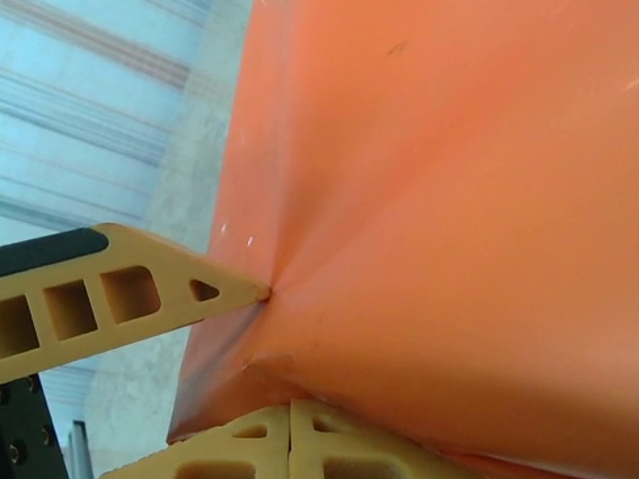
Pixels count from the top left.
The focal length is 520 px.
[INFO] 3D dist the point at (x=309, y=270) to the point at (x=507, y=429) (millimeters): 50
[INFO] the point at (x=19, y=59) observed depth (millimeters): 576
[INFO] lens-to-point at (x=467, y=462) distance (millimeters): 72
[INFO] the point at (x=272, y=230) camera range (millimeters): 120
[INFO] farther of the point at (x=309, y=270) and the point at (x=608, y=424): point at (x=309, y=270)
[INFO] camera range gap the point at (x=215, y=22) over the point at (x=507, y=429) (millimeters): 514
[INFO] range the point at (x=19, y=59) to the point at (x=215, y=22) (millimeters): 234
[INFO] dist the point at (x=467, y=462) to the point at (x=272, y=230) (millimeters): 66
